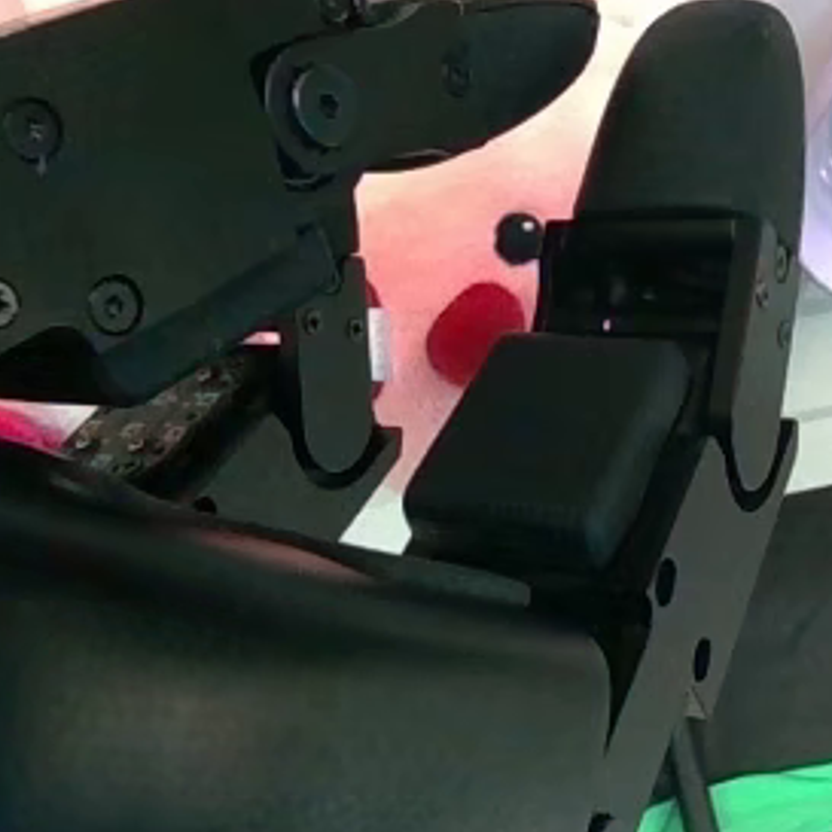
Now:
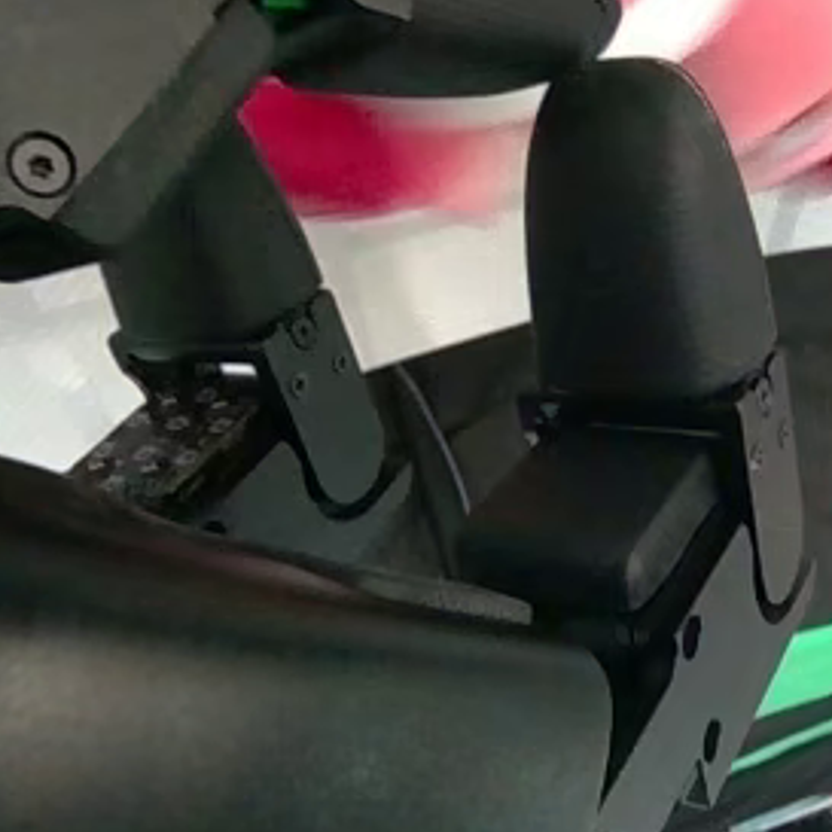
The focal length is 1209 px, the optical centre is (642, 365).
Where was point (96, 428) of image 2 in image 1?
hidden
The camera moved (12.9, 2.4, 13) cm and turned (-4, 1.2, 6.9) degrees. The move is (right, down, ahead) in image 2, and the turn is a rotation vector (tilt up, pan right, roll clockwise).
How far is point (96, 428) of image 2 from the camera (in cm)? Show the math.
Same point in image 1: hidden, so can't triangulate
Depth by eye ≈ 42.9 cm
